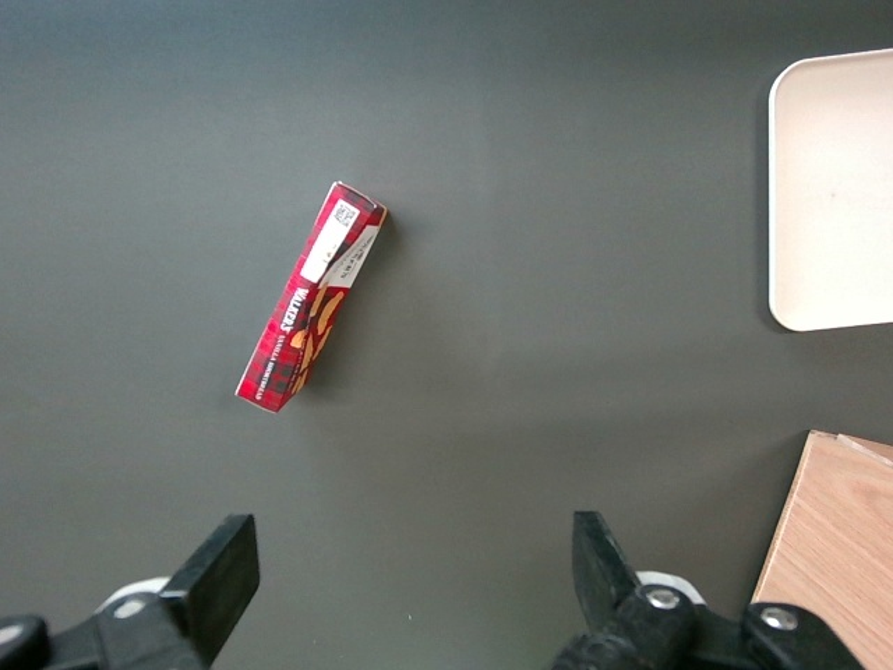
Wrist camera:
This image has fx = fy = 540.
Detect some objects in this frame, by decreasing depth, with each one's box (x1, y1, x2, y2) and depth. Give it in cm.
1. white plastic tray: [769, 49, 893, 331]; 53.4 cm
2. red Walkers cookie box: [236, 181, 387, 412]; 45.2 cm

